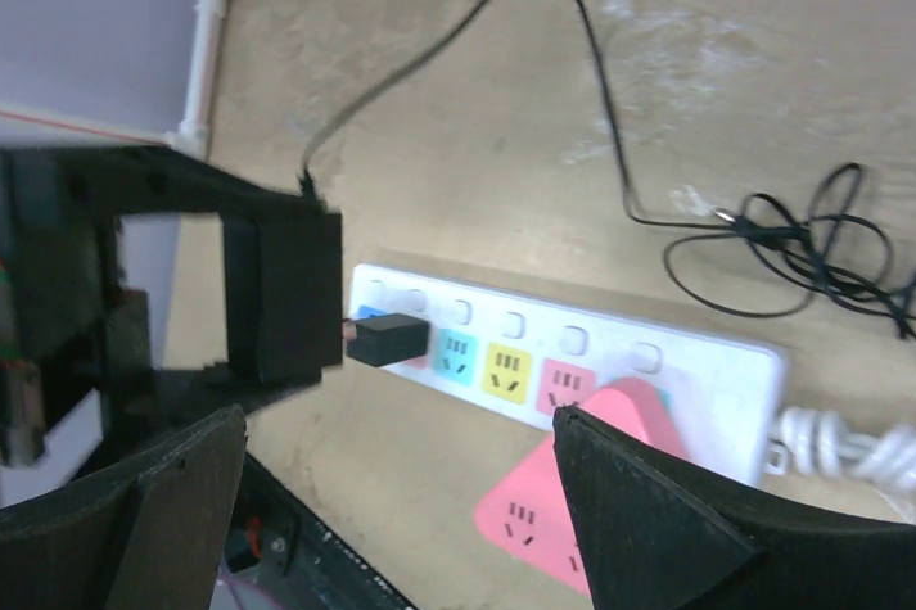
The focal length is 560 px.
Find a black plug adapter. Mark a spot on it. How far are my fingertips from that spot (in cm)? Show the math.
Where the fingertips would meet: at (399, 414), depth ≈ 14.8 cm
Black plug adapter: at (391, 334), depth ≈ 37.3 cm
Forward = object depth − fingertip depth = 37.3 − 14.8 = 22.5 cm
Right of the fingertips ≈ -0.9 cm
Down from the fingertips ≈ -1.4 cm
Distance = √(forward² + right² + down²) = √(22.5² + (-0.9)² + (-1.4)²) = 22.6 cm
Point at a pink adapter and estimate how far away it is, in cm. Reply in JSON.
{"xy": [523, 519], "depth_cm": 31.8}
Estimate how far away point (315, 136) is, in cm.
53.5
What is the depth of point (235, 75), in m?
0.632
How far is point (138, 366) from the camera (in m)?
0.237
